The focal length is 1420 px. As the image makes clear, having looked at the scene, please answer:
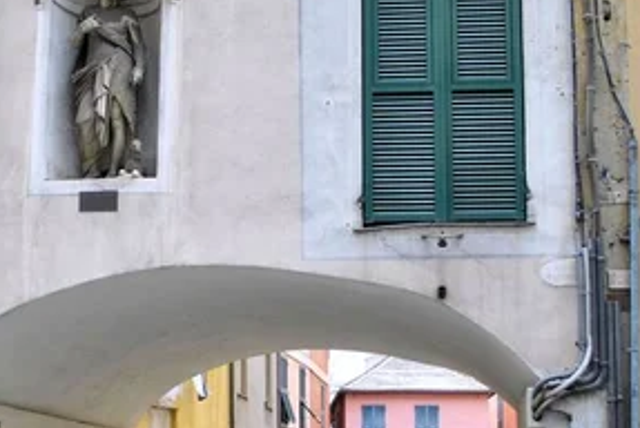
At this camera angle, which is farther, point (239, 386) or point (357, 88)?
point (239, 386)

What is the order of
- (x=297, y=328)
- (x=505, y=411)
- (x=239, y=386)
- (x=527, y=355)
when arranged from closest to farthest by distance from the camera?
1. (x=527, y=355)
2. (x=297, y=328)
3. (x=239, y=386)
4. (x=505, y=411)

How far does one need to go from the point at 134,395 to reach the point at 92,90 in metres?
4.89

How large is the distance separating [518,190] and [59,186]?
3.44 metres

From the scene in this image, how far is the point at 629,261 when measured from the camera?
1008 centimetres

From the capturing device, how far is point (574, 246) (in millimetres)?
10227

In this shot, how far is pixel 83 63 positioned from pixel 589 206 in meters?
4.10

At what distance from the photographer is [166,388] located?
15616 mm

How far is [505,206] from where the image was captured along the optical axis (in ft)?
34.1

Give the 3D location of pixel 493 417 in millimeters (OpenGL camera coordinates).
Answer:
(6718, -7874, -54629)

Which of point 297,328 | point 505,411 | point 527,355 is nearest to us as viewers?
point 527,355

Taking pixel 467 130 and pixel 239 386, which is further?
pixel 239 386

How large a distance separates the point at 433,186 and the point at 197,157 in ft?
5.82

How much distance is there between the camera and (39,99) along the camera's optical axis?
10.9 m

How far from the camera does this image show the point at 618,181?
10265 mm

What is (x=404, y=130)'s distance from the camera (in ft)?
34.8

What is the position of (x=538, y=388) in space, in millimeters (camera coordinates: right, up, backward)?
(1549, -1240, -10045)

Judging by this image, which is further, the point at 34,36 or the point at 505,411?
the point at 505,411

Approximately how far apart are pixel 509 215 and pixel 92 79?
339 centimetres

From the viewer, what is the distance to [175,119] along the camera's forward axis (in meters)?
10.7

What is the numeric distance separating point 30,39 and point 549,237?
424 cm

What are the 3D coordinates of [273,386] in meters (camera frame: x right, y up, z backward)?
(-1.08, -3.98, -32.57)

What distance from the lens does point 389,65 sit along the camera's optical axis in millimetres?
10727
